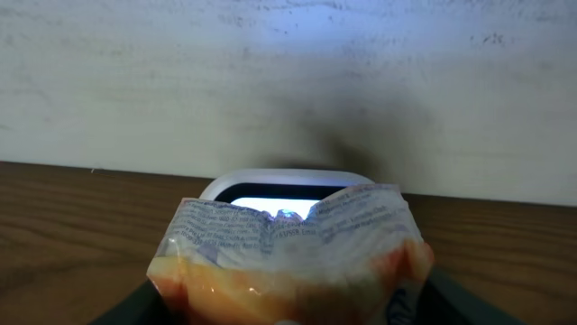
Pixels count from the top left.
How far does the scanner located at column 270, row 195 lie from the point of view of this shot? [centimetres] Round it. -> 13 cm
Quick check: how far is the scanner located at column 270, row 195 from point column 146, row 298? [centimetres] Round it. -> 8 cm
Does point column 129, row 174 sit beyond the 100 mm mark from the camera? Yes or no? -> Yes
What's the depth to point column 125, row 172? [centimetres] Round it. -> 24 cm
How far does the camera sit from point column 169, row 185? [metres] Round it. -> 0.23 m
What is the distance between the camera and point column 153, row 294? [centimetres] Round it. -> 6 cm
